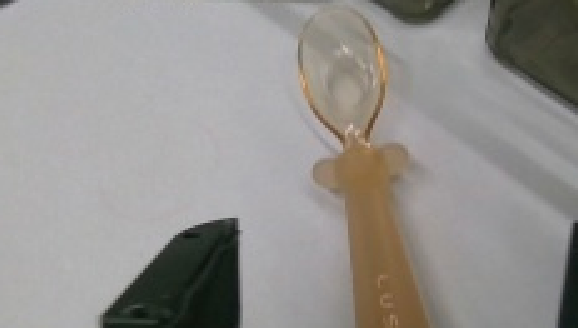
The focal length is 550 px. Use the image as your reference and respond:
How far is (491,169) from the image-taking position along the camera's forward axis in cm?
15.2

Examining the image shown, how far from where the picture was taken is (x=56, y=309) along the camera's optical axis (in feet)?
0.511

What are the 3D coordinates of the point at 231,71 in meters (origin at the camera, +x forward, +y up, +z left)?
(0.196, 0.032, 0.019)

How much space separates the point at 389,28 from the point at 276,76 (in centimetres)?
4.3

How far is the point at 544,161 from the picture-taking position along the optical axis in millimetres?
150

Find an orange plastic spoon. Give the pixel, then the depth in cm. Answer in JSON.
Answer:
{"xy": [384, 279], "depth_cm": 12.5}

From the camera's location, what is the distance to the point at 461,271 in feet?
0.449

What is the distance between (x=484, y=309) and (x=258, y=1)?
142 millimetres

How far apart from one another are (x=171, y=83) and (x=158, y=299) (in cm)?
13.8

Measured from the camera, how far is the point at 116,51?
21.5 cm

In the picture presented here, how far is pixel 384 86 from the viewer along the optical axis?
171mm

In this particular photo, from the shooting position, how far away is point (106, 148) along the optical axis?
0.613ft

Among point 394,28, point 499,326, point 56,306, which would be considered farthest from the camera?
point 394,28

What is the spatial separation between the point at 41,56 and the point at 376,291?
16.6 centimetres

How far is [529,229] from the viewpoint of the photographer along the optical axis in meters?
0.139

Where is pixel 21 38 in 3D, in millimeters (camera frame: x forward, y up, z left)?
(231, 49, 104)

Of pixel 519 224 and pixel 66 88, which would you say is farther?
pixel 66 88

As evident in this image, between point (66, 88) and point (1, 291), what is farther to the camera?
point (66, 88)
